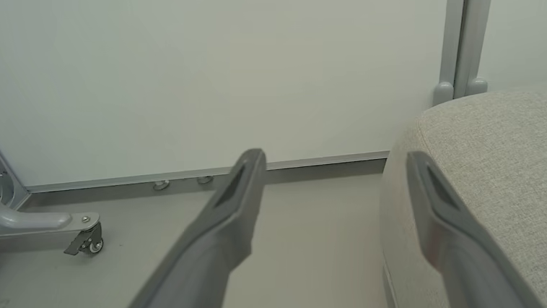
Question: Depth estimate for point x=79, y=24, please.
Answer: 65.9 centimetres

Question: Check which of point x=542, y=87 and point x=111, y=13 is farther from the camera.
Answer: point x=111, y=13

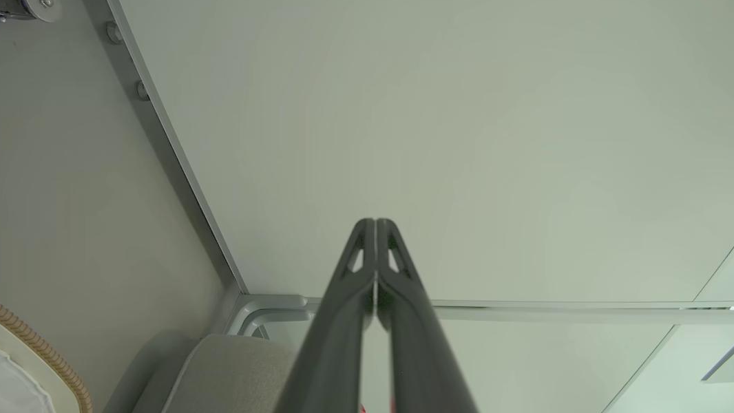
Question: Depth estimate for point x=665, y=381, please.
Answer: 92.3 centimetres

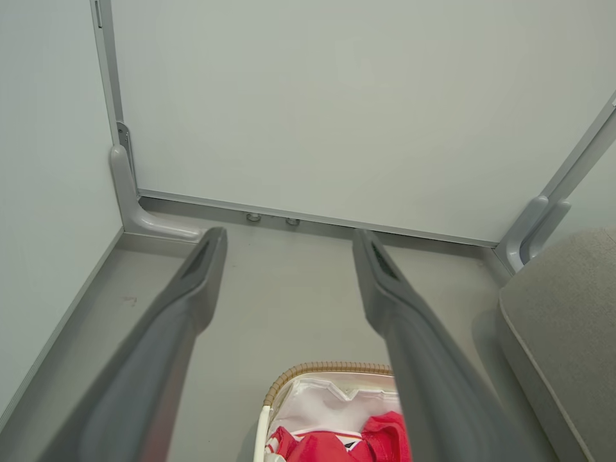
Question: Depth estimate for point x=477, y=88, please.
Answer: 60.6 centimetres

